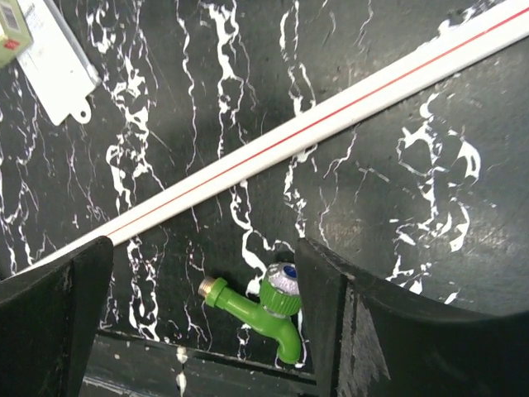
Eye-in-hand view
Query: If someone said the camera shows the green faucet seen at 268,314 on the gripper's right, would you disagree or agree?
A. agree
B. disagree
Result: A
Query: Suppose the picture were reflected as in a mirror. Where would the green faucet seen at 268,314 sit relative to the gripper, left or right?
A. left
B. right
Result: A
